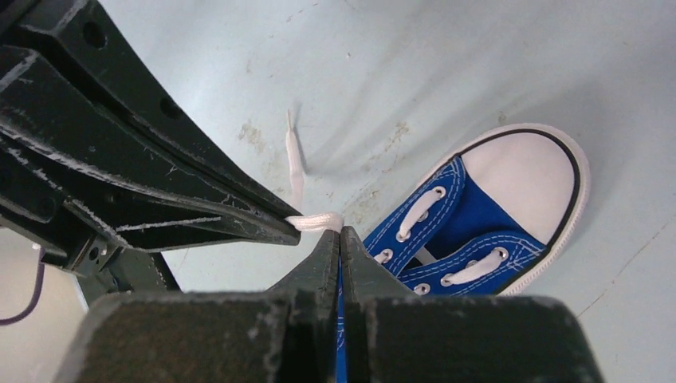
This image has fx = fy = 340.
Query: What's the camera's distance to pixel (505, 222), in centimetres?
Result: 19.4 centimetres from the camera.
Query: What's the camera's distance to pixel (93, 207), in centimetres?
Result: 13.2 centimetres from the camera.
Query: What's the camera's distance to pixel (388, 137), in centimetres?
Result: 26.9 centimetres from the camera.
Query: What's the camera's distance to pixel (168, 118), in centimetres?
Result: 13.1 centimetres from the camera.
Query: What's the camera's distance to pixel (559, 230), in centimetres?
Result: 19.0 centimetres from the camera.
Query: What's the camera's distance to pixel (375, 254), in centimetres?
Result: 20.9 centimetres from the camera.
